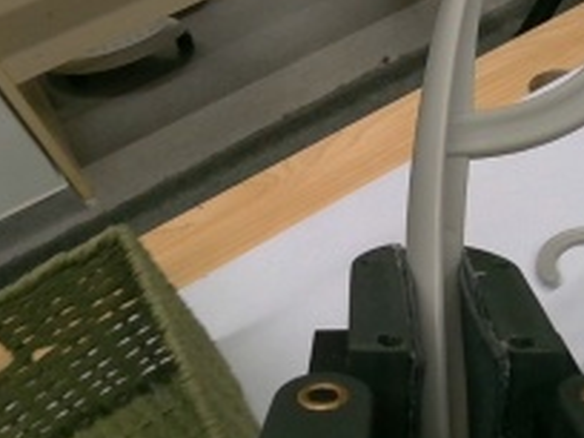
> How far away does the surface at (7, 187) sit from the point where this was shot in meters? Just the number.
1.44
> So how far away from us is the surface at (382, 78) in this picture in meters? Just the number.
1.58
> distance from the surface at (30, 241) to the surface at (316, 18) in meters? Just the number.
1.00
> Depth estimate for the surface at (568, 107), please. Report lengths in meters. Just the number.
0.11
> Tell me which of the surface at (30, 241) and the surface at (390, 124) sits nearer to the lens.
surface at (390, 124)
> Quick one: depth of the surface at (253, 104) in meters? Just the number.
1.66
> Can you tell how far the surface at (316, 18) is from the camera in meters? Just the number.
1.87
